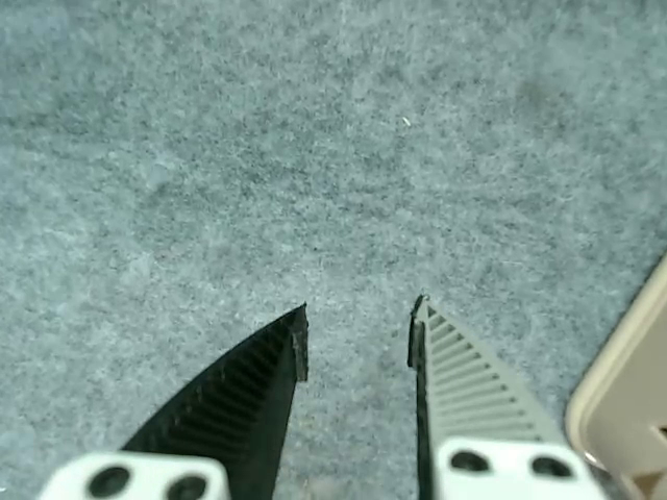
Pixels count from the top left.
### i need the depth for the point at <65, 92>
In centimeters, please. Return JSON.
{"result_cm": 13.0}

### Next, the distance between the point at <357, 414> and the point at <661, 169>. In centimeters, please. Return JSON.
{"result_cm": 11.5}

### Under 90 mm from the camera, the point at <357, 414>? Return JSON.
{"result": false}

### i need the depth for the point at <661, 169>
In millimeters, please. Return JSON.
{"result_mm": 133}

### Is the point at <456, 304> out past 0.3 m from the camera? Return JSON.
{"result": false}

